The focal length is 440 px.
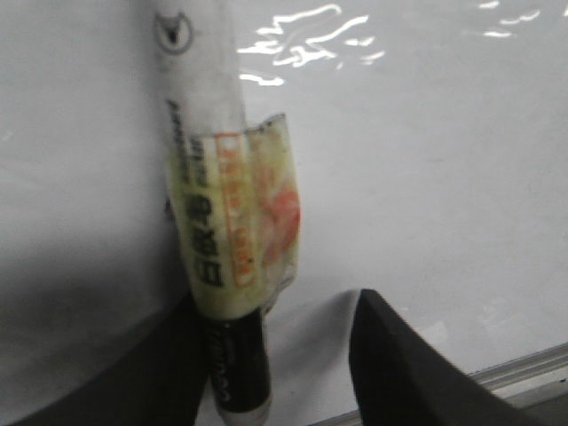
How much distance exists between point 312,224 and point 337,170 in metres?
0.02

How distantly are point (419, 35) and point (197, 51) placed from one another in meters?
0.06

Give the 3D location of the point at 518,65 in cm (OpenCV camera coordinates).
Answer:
(6.1, -3.4, 11.5)

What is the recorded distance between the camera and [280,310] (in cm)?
12.9

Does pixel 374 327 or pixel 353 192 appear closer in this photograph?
pixel 374 327

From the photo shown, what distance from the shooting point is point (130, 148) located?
101 millimetres

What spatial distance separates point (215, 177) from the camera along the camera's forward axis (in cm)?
7.9

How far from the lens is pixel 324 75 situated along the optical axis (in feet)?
0.34

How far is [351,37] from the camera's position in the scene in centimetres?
10.3

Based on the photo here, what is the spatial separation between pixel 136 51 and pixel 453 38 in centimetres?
7.5

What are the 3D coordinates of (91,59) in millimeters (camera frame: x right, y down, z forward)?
(-41, -29, 93)

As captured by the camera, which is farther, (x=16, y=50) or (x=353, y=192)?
(x=353, y=192)

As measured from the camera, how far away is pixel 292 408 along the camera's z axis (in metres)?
0.14

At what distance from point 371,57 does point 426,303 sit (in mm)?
79

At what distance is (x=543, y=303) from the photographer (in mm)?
152

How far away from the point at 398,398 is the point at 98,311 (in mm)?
76

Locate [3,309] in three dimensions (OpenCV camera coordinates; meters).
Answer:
(-0.068, 0.028, 0.107)

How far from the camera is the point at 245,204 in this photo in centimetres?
8.5

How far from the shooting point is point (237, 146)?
0.262 ft

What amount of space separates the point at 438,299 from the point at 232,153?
94 millimetres

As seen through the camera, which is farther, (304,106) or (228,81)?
(304,106)
